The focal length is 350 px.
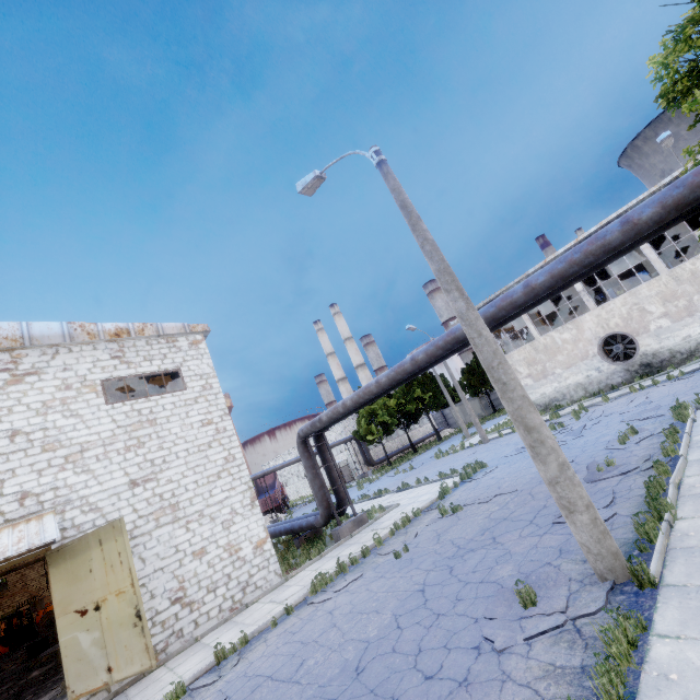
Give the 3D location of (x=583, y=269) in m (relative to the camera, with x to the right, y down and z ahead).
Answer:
(5.24, -1.81, 7.86)

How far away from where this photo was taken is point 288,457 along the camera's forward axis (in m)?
57.6

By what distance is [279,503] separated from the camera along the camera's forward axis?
40938 millimetres

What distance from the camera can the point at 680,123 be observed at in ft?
259

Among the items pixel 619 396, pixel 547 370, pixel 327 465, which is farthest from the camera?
pixel 547 370

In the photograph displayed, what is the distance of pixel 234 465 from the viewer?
14.5 meters

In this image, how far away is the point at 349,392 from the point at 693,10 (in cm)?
6921

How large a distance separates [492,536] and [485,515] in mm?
1858

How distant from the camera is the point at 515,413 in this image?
6.00 m

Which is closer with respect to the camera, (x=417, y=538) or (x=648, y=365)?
(x=417, y=538)

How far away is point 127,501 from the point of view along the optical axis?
471 inches

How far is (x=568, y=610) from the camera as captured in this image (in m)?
5.09

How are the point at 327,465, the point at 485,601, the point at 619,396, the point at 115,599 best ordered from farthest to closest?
the point at 619,396
the point at 327,465
the point at 115,599
the point at 485,601

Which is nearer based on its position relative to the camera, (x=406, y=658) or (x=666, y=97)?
(x=406, y=658)

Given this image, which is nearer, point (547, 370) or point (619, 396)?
point (619, 396)

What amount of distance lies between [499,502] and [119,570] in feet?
37.3

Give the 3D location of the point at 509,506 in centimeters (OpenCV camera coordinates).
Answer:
(476, 469, 1046)

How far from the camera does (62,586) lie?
32.6 ft

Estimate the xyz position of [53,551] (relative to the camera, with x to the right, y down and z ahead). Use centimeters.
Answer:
(-866, 589, 1021)

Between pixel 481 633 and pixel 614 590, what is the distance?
6.71 ft

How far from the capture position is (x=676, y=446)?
8.74 metres

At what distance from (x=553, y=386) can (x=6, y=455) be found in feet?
99.1

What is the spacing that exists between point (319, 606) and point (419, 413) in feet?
118
